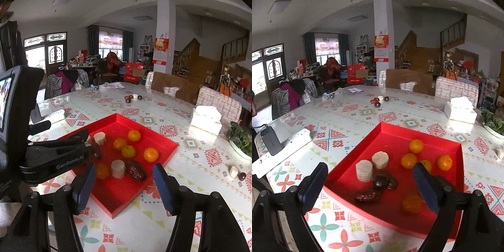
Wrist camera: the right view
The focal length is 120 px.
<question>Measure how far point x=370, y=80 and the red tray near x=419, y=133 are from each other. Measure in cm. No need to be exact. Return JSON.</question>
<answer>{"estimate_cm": 257}</answer>
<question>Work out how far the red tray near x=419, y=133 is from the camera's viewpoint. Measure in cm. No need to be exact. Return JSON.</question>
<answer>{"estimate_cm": 30}</answer>
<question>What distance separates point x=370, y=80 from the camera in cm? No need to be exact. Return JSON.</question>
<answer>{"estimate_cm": 262}</answer>
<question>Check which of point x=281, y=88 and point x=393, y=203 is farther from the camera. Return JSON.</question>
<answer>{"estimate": "point x=281, y=88"}</answer>
